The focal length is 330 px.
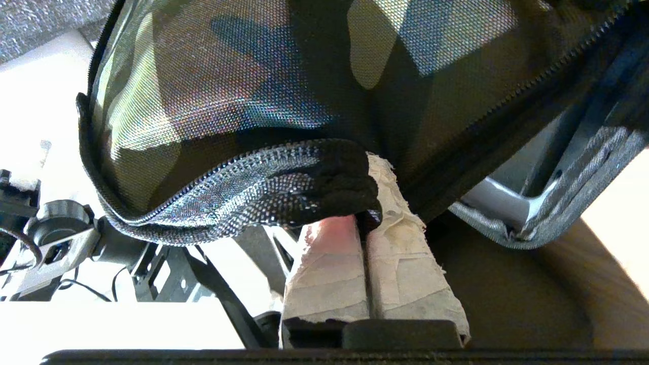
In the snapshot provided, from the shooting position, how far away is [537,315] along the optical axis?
394 mm

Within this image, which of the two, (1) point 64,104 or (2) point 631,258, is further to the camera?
(1) point 64,104

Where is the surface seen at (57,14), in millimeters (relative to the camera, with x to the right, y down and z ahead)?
(-382, -242, 463)

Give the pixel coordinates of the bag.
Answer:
[228,76]

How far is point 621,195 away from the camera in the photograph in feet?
0.973

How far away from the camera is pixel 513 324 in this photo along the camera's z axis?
0.388 metres

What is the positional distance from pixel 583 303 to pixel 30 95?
0.842 meters

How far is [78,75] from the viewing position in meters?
0.536

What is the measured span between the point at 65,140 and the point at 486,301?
70.8 centimetres

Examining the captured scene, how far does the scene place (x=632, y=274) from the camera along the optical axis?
332 mm

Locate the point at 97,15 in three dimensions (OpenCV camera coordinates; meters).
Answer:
(-0.357, -0.265, 0.509)

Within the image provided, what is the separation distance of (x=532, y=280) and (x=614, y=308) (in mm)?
83

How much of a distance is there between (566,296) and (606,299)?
0.128 ft

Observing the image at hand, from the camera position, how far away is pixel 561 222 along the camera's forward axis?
17.6 centimetres

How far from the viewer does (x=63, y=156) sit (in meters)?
0.573

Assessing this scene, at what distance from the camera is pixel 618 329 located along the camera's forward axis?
0.384m

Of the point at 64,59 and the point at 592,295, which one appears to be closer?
the point at 592,295
